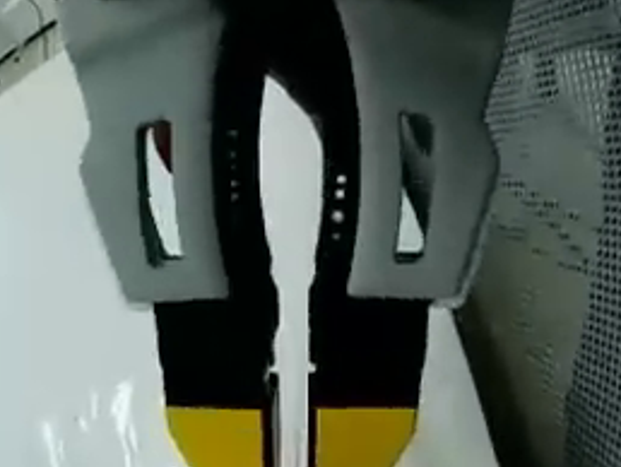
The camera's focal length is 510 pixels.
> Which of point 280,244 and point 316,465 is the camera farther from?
point 280,244
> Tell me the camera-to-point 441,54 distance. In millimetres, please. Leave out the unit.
86
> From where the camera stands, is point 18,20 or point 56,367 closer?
point 56,367
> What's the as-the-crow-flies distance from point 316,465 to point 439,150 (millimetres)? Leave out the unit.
72
